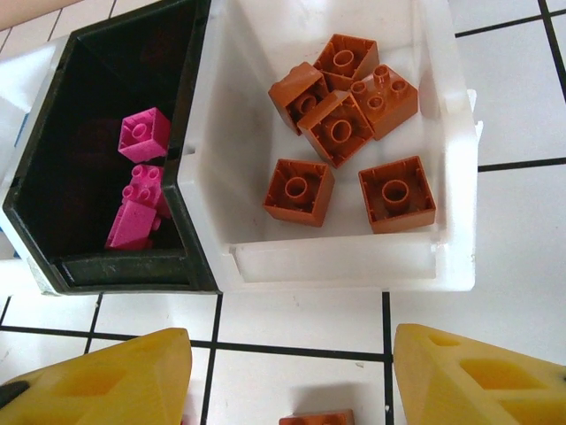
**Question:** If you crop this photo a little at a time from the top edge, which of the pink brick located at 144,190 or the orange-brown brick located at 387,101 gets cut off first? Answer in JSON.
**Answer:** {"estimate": "the orange-brown brick"}

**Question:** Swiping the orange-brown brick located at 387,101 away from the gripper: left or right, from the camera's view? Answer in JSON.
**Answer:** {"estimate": "right"}

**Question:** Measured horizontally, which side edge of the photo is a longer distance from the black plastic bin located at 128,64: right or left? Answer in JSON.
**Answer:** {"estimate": "right"}

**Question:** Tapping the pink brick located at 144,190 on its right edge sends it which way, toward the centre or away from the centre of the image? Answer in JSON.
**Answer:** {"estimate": "away from the centre"}

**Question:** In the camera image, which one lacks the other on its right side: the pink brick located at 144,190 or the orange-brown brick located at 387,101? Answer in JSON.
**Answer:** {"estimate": "the orange-brown brick"}

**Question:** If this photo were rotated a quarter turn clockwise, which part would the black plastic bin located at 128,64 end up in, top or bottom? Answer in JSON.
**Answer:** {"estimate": "top"}

